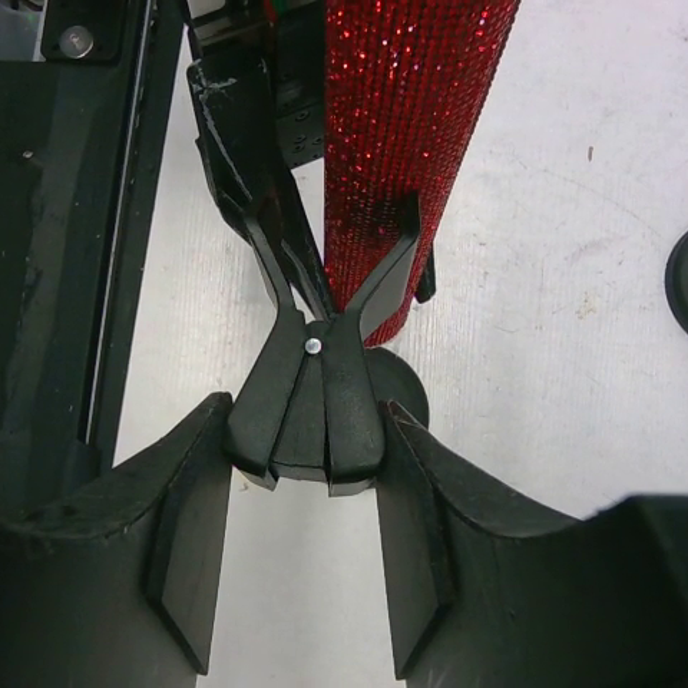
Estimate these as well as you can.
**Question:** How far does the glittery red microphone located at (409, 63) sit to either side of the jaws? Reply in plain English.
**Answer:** Maybe 2.2cm to the right.

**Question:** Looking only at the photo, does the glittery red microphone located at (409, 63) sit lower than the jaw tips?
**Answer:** No.

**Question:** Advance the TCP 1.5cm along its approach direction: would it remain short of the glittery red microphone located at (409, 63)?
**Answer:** Yes.

